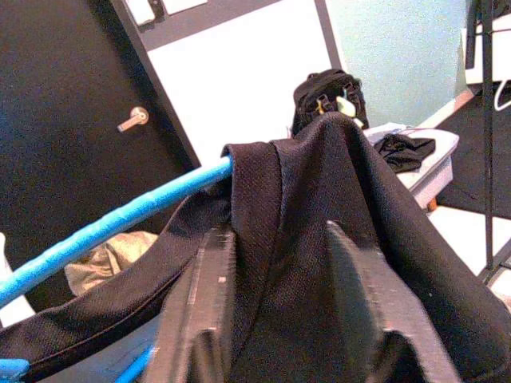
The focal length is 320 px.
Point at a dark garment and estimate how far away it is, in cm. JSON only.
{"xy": [403, 152], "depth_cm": 101.6}
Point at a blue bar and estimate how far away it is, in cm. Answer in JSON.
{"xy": [152, 203], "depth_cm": 9.2}
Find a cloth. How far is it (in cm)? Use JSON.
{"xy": [114, 255], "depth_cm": 94.9}
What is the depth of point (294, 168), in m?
0.107
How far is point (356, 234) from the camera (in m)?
0.113
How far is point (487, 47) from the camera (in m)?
0.652
